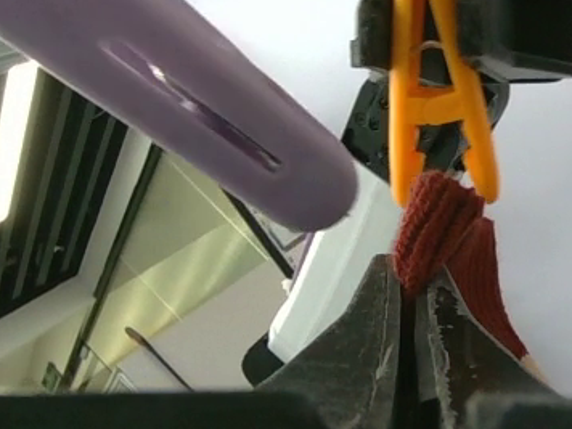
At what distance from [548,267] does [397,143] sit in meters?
0.616

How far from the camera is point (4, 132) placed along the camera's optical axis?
10.180 feet

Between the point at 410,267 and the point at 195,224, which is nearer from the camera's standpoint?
the point at 410,267

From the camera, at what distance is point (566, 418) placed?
3.2cm

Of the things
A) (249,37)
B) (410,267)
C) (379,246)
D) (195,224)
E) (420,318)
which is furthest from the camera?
(195,224)

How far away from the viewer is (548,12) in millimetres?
184

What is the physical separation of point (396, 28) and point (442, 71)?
0.055 feet

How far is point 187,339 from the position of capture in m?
2.534

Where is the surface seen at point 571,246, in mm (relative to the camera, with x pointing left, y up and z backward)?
(-296, -34, -687)

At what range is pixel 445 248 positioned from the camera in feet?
0.408

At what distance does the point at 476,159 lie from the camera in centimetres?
15.4

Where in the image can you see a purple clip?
(147, 65)

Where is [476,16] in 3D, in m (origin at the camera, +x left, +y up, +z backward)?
(-0.040, 0.042, -0.141)

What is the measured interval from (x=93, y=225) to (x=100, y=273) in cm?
36.4

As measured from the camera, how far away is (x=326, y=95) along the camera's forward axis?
81.2cm

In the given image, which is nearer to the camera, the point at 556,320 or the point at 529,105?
the point at 529,105

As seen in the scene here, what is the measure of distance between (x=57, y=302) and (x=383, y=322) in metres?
4.740

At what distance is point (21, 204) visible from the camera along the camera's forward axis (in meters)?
3.660
